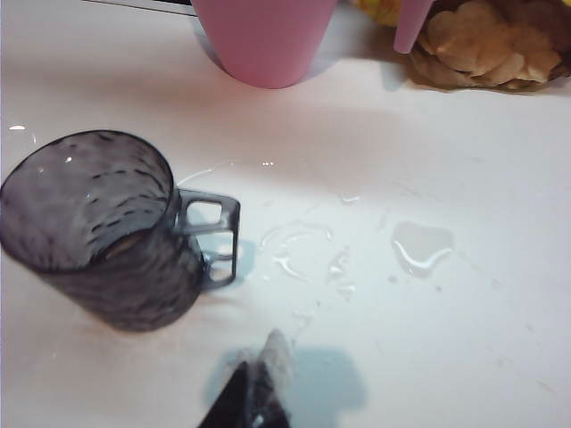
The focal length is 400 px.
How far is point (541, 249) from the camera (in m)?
0.275
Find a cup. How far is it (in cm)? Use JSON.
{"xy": [94, 207], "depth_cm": 22.0}
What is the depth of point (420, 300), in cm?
25.6
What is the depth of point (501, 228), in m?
0.283
